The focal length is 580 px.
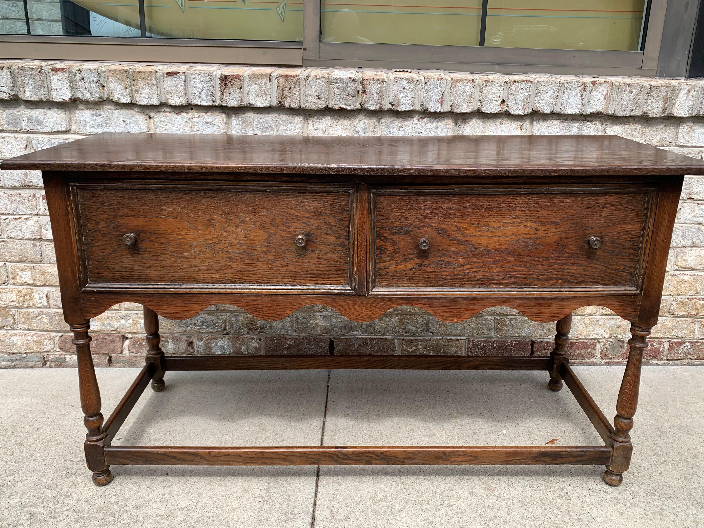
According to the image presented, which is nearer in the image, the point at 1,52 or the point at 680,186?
the point at 680,186

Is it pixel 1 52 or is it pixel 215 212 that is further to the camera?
pixel 1 52

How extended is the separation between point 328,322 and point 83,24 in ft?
5.53

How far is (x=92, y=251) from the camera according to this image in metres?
1.76

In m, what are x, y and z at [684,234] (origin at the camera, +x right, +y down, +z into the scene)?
(1.49, -0.13, 2.59)

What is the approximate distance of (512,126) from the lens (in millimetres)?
2479

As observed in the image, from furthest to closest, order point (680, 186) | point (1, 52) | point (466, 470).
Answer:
point (1, 52)
point (466, 470)
point (680, 186)

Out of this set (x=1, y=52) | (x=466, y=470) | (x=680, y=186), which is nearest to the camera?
(x=680, y=186)

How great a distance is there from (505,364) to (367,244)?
112 cm

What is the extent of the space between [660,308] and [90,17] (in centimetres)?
281

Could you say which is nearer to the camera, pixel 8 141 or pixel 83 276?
pixel 83 276

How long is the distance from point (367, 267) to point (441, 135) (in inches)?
37.5

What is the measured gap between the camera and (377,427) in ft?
7.49

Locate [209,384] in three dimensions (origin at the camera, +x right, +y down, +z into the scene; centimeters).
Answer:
(-64, 54, 262)

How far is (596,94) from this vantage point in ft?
7.92

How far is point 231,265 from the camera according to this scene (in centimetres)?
177

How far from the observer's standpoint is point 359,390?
8.43 feet

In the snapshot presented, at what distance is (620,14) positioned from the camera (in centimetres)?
255

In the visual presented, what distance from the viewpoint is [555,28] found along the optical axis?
2.56 metres

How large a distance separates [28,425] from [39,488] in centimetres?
42

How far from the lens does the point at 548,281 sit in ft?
5.87

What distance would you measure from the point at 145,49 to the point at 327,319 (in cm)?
142

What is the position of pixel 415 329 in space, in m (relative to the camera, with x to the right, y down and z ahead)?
(0.30, 0.31, 2.73)
